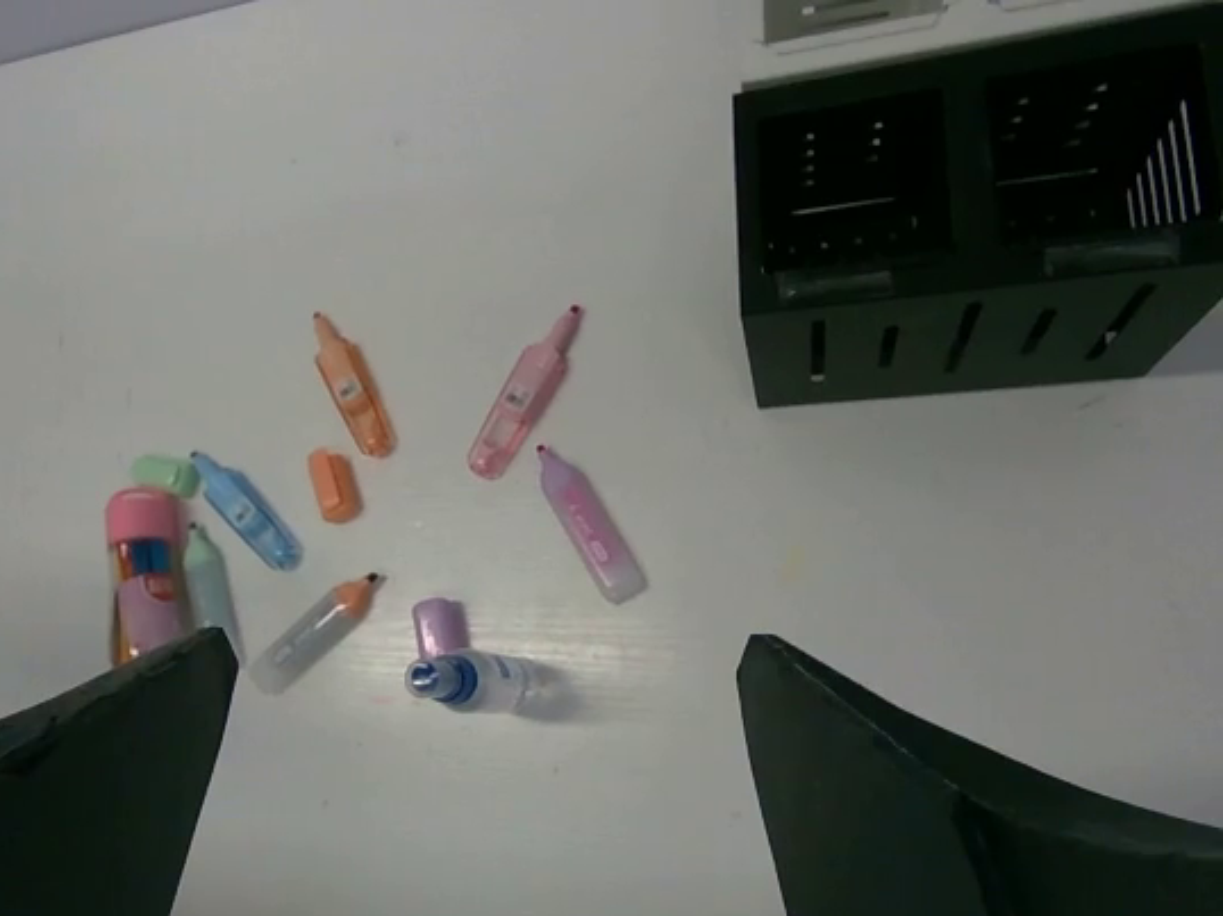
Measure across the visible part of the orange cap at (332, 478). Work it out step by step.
True size ≈ 4.7 cm
Edge pixels: (325, 450), (343, 520)
Size in pixels = √((343 - 325)² + (520 - 450)²) = 72 px
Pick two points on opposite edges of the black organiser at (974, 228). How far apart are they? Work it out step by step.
True size ≈ 16.1 cm
Edge pixels: (971, 48), (1001, 388)
Size in pixels = √((1001 - 971)² + (388 - 48)²) = 341 px
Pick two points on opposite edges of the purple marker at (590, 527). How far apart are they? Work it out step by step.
True size ≈ 10.3 cm
Edge pixels: (543, 445), (631, 597)
Size in pixels = √((631 - 543)² + (597 - 445)²) = 176 px
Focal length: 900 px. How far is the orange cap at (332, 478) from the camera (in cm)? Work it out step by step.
Distance from the camera = focal length × true size / size in pixels = 900 × 4.7 / 72 = 58.8 cm
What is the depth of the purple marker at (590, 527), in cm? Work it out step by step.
Distance from the camera = focal length × true size / size in pixels = 900 × 10.3 / 176 = 52.7 cm
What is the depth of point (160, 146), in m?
0.680
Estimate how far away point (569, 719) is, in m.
0.502
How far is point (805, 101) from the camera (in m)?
0.386
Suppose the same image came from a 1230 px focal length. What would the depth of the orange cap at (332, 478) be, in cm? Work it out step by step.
Distance from the camera = focal length × true size / size in pixels = 1230 × 4.7 / 72 = 80.3 cm
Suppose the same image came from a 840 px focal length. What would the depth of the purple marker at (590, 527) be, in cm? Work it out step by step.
Distance from the camera = focal length × true size / size in pixels = 840 × 10.3 / 176 = 49.2 cm
